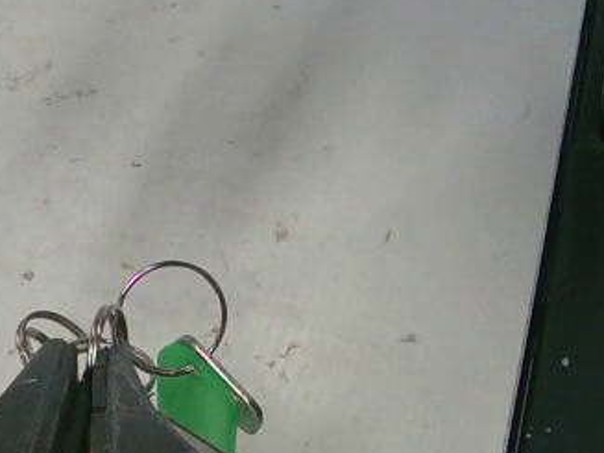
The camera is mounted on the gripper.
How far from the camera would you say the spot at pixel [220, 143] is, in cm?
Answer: 38.2 cm
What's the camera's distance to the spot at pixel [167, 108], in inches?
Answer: 15.7 in
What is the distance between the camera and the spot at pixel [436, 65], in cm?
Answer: 41.7 cm
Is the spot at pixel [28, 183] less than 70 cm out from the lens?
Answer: yes
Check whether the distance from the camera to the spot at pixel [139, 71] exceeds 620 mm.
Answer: no
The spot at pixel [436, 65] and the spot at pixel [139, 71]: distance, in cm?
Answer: 14.8 cm
